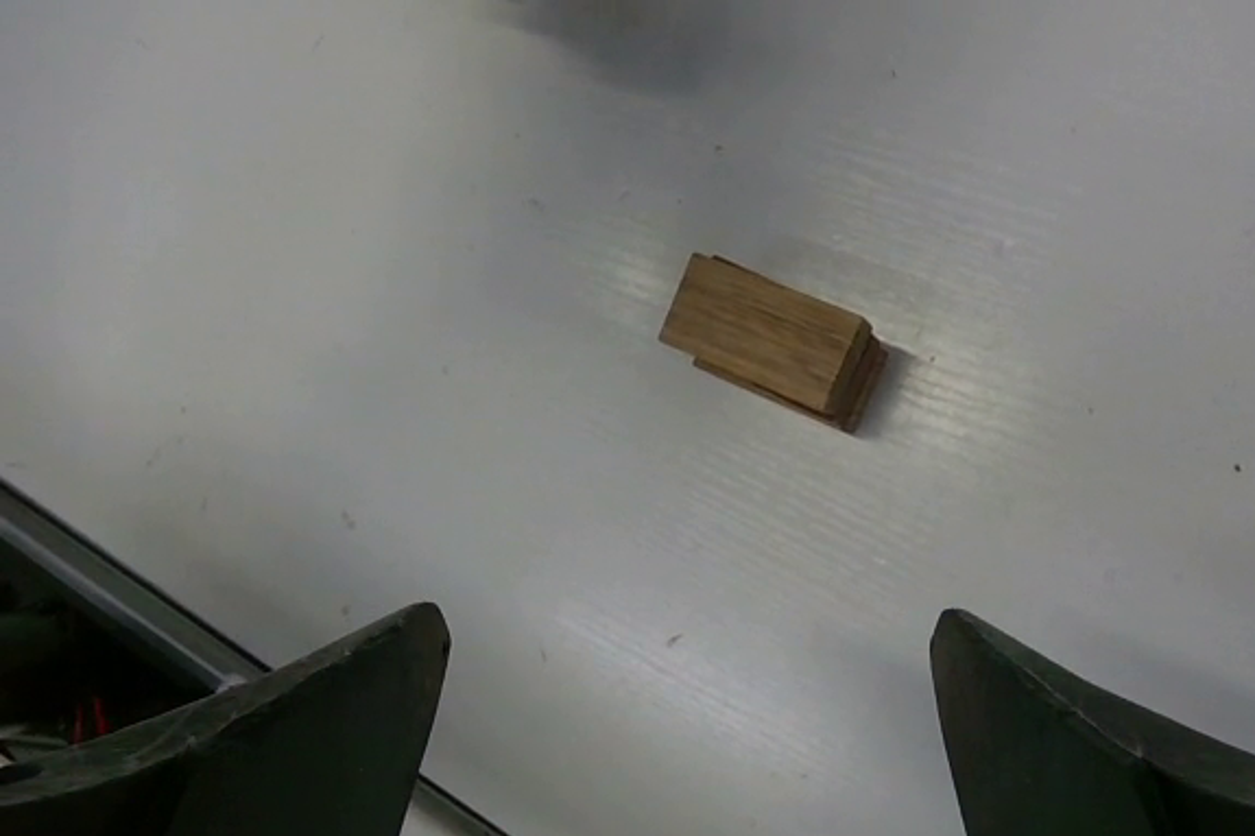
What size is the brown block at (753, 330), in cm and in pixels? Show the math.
Actual size ≈ 6.1 cm
Edges: (674, 298), (854, 372)
Size in the image = √((854 - 674)² + (372 - 298)²) = 195 px
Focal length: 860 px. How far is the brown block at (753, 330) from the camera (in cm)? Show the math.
Distance from the camera = focal length · actual size / size in the image = 860 · 6.1 / 195 = 26.9 cm
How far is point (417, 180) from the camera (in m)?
0.360
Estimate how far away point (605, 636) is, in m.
0.332
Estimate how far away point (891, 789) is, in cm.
29.1
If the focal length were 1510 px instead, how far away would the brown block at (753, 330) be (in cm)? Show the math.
Distance from the camera = focal length · actual size / size in the image = 1510 · 6.1 / 195 = 47.2 cm
